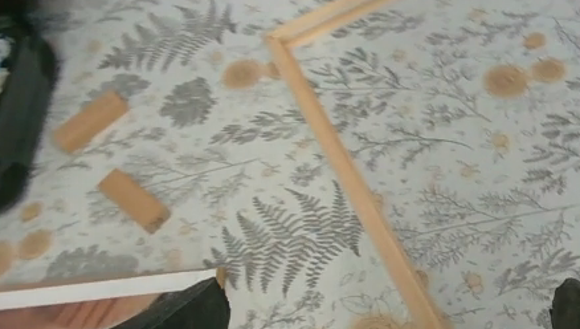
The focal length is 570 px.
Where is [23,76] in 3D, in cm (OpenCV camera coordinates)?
(-25.8, -8.4, 62.9)

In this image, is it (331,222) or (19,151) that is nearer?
(331,222)

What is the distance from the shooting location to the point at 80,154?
1.989ft

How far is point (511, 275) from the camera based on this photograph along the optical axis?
1.332ft

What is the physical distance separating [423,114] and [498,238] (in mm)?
139

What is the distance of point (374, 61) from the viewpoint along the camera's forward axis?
0.56 meters

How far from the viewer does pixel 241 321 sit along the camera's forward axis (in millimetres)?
454

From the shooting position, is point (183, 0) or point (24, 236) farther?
point (183, 0)

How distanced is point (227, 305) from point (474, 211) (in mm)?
333

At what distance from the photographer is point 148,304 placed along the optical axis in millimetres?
481

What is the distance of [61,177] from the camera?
597 mm

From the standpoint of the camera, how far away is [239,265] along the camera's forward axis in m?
0.48

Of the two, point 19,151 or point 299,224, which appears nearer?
point 299,224

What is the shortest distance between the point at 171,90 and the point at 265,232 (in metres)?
0.21

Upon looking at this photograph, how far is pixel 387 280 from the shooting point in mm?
435

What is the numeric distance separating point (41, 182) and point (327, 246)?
0.988ft

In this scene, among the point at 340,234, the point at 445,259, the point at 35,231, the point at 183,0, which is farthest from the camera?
the point at 183,0

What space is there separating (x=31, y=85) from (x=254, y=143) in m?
0.25

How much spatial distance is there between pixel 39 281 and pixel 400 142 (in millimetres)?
338

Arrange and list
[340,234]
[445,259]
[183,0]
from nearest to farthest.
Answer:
[445,259]
[340,234]
[183,0]

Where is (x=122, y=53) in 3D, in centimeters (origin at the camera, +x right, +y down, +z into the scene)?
(-17.5, -11.7, 67.4)

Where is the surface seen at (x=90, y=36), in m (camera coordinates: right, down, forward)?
(-0.216, -0.140, 0.704)

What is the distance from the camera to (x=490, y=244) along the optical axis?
1.394 ft
